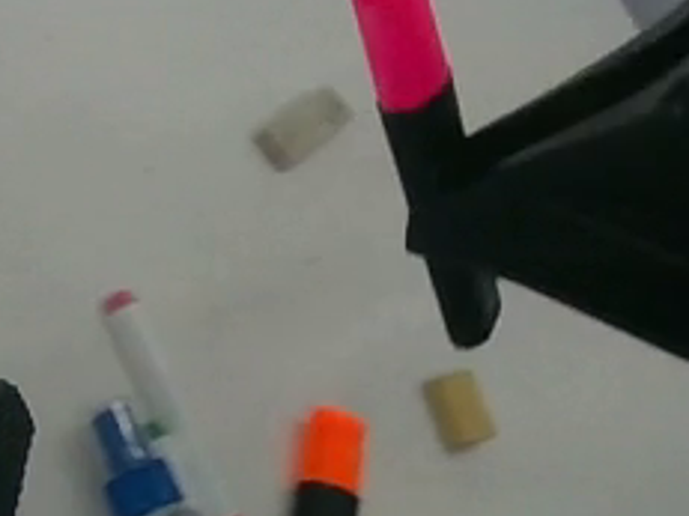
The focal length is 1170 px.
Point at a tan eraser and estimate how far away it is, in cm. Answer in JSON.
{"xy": [454, 398], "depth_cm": 51.6}
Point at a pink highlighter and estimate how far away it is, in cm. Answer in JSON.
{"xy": [410, 64], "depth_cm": 25.7}
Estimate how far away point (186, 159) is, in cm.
48.7
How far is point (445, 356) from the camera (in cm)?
54.0
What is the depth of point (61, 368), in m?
0.406
